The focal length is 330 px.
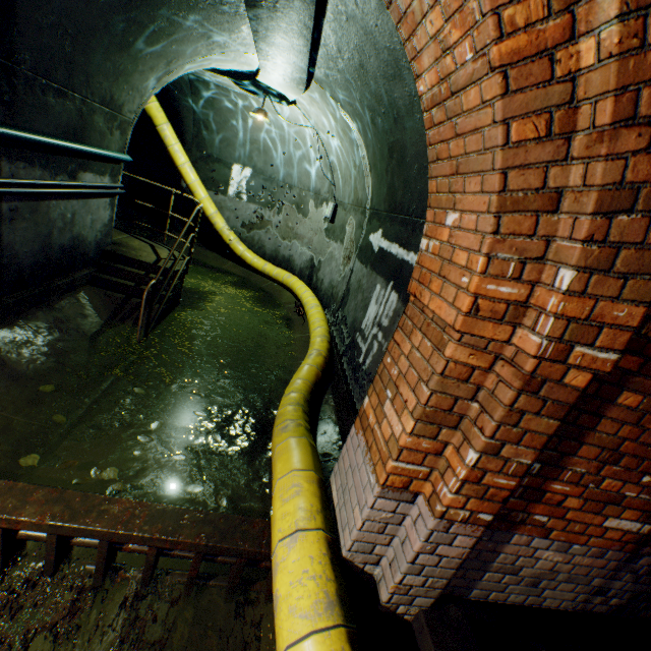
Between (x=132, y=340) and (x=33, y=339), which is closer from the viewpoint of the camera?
(x=33, y=339)

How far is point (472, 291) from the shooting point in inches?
56.8

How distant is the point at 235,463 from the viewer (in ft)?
11.9

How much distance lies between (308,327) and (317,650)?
6.27 m

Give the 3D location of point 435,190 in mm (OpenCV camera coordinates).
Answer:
(621, -758, 1830)

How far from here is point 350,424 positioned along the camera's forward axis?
4.18 metres

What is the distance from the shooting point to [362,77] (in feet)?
13.5

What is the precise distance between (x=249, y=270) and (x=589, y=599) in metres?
9.94

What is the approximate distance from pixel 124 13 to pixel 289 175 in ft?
19.7

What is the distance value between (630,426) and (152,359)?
18.0ft

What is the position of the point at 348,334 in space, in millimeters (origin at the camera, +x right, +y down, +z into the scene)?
(406, 153, 5770)

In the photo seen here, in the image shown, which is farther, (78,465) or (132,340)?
(132,340)

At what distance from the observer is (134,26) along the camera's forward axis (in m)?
3.93

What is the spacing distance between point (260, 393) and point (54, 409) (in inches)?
95.9

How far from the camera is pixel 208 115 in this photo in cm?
899

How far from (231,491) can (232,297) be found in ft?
20.4

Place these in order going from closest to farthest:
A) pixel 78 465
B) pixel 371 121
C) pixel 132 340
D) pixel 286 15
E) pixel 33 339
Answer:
pixel 78 465 < pixel 286 15 < pixel 33 339 < pixel 371 121 < pixel 132 340

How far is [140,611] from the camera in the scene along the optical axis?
2.32m

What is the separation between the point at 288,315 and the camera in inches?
328

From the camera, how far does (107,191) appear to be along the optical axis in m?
5.32

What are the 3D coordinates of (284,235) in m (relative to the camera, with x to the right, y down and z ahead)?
(-1.28, -2.79, 10.09)

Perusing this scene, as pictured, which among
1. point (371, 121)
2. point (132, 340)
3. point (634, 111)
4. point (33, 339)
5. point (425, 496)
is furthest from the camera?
point (132, 340)

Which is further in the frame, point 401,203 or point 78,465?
point 401,203
